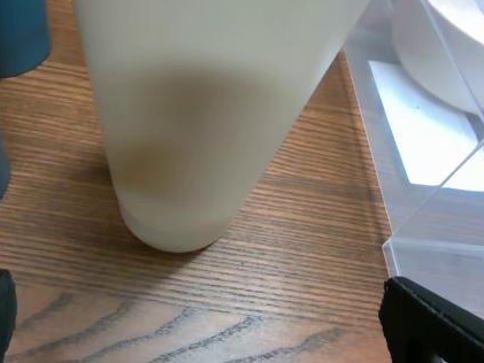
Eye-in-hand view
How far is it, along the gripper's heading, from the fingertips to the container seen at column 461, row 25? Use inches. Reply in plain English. Moving straight along its axis, the tool tip reaches the level of the container seen at column 461, row 25 after 4.7 in.
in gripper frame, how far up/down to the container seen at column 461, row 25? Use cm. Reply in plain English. In the tool frame, the vertical correction needed to align with the container seen at column 461, row 25 is 5.1 cm up.
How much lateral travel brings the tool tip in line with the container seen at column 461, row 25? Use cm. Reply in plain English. In the left-right direction, the container seen at column 461, row 25 is displaced from the claw by 12.6 cm right.
